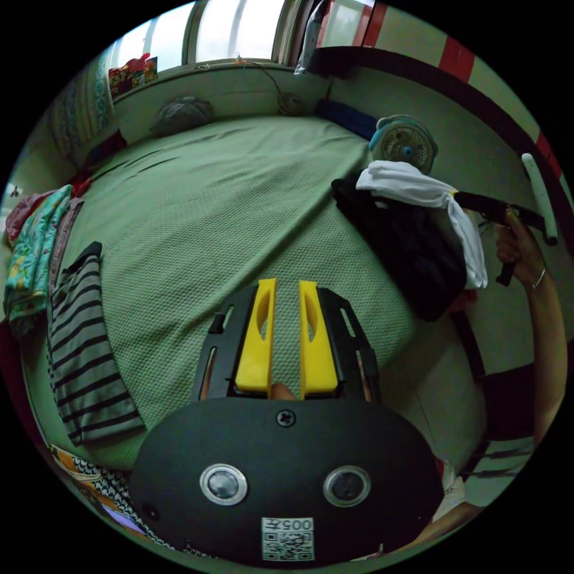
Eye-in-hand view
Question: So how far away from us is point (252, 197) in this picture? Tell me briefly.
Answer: Point (252, 197) has a depth from the camera of 0.405 metres.

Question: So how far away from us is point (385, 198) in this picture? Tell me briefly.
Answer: Point (385, 198) has a depth from the camera of 0.302 metres.

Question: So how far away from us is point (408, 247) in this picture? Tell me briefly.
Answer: Point (408, 247) has a depth from the camera of 0.290 metres.

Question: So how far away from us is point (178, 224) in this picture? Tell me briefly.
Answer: Point (178, 224) has a depth from the camera of 0.335 metres.

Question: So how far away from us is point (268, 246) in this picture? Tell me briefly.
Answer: Point (268, 246) has a depth from the camera of 0.339 metres.

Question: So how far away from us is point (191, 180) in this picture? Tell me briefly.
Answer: Point (191, 180) has a depth from the camera of 0.412 metres.

